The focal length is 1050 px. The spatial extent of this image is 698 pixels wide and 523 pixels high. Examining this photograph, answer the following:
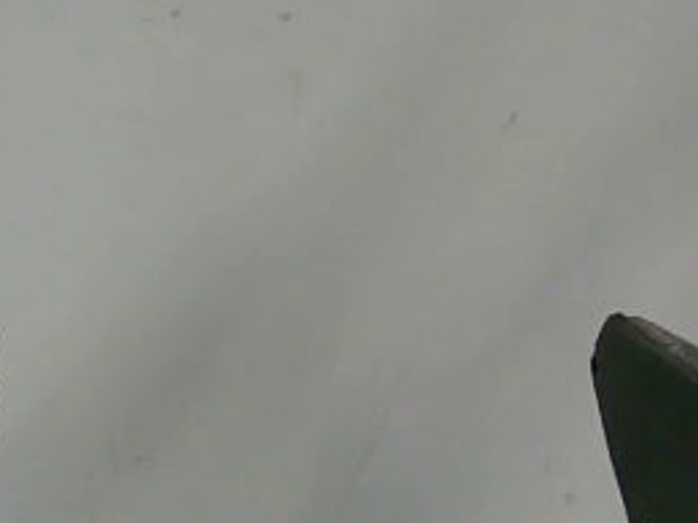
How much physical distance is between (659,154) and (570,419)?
0.119m

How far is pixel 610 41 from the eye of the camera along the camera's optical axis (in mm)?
441

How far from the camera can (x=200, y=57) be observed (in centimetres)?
42.5

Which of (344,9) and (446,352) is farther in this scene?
(344,9)

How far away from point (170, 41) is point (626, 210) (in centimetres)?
19.4

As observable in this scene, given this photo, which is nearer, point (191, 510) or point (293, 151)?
point (191, 510)

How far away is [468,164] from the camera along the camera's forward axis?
16.03 inches

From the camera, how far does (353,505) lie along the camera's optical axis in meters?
0.343

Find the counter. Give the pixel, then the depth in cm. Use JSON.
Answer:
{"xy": [288, 108], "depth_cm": 41.6}

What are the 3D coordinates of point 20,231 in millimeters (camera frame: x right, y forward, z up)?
(-122, 383, 11)

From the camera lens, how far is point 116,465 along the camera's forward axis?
0.345 meters

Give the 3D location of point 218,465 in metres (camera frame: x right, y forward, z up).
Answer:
(-0.043, 0.347, -0.067)

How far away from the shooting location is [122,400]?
0.355m

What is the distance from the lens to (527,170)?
40.8 cm

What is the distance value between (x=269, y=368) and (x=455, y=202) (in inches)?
3.79

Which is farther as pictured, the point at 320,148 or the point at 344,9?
the point at 344,9

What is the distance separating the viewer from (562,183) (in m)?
0.405

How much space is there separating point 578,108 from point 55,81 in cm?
21.1
